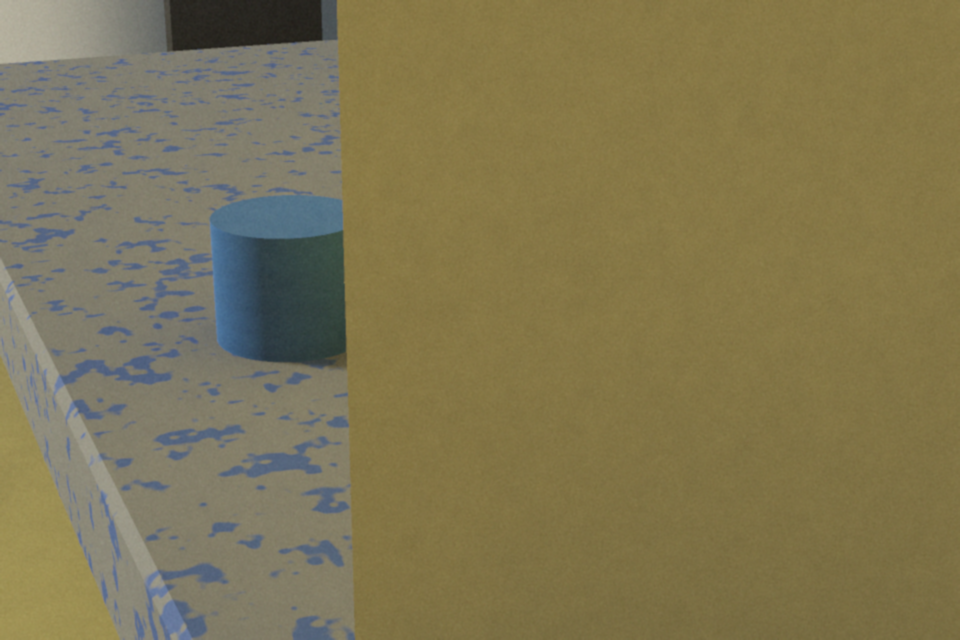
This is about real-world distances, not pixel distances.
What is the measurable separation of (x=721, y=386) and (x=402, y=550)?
43mm

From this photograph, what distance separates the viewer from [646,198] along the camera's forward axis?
6.09 inches

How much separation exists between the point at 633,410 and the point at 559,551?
2.0 cm

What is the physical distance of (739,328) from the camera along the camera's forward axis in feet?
0.519

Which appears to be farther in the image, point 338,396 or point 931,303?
point 338,396

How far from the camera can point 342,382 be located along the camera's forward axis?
285 millimetres

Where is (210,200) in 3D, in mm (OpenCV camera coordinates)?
(-75, -33, 405)

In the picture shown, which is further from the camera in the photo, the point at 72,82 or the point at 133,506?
the point at 72,82

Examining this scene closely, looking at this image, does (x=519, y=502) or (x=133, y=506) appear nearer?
(x=519, y=502)

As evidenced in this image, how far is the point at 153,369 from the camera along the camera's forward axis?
0.954 feet

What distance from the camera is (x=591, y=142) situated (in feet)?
0.504

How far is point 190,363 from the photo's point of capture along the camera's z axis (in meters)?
0.294

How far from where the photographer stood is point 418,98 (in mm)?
155

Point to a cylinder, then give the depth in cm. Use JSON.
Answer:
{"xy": [280, 278], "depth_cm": 28.8}

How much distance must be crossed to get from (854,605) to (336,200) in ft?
0.561

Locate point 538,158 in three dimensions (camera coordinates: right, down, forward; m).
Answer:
(0.006, -0.017, 0.155)

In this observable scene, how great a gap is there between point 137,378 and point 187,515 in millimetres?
60

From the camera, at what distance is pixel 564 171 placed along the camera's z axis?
0.155m
